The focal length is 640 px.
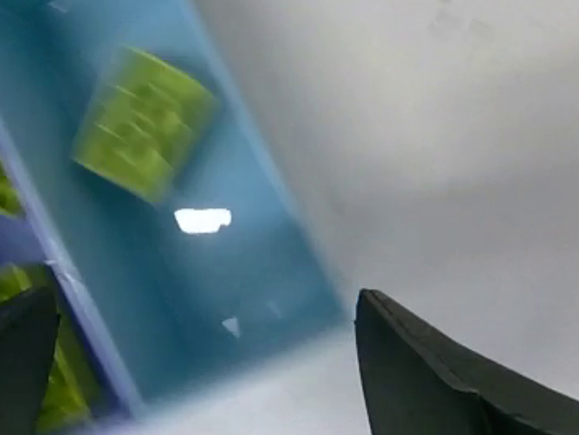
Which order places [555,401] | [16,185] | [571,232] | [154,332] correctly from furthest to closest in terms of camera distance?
1. [571,232]
2. [154,332]
3. [16,185]
4. [555,401]

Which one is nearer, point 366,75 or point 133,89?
point 133,89

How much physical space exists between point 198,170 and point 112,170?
4.1 cm

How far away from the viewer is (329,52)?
257 millimetres

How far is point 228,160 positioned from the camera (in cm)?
25.8

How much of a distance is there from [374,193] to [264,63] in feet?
0.225

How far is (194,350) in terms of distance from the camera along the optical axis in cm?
25.9

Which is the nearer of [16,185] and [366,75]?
[16,185]

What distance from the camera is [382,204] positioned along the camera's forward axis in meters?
0.257

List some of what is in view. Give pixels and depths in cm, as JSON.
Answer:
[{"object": "lime brick", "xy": [144, 123], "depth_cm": 22.9}]

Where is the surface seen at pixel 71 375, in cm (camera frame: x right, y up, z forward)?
(-8.6, -6.3, 24.4)

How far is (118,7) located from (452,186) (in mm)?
154

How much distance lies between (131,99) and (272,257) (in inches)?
3.28

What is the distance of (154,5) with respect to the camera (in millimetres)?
258

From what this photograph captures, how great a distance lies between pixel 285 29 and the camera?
0.258m

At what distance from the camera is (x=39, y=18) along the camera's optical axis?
0.257m

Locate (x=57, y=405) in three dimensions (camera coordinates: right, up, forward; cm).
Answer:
(-9.3, -7.5, 24.5)

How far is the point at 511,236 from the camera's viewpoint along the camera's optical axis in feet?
0.830
